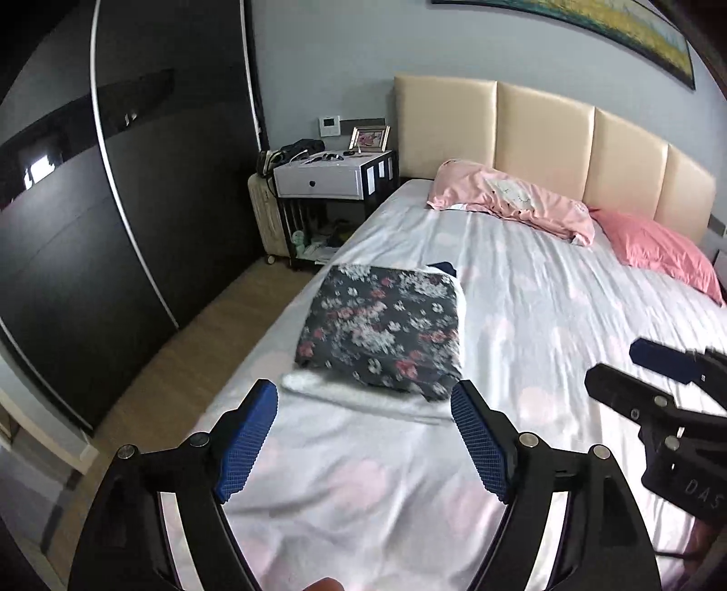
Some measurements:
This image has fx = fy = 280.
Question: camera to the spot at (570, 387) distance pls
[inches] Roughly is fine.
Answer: 15 in

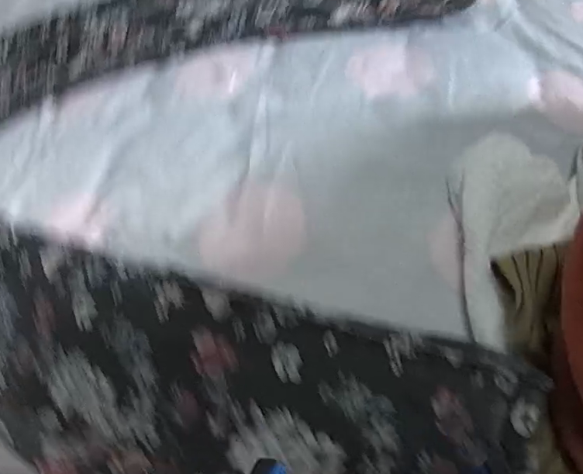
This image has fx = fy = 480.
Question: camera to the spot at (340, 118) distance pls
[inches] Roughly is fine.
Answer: 15 in

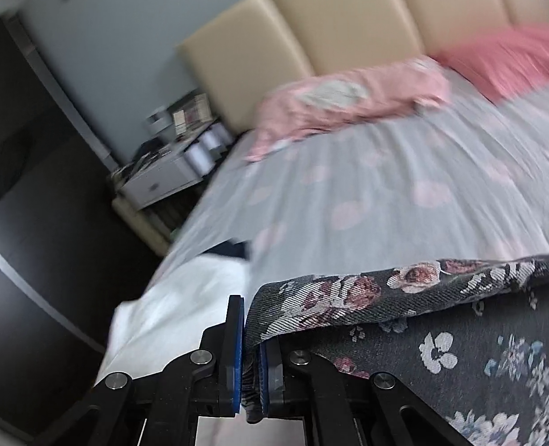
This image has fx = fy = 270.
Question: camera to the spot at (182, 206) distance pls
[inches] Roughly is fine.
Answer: 49 in

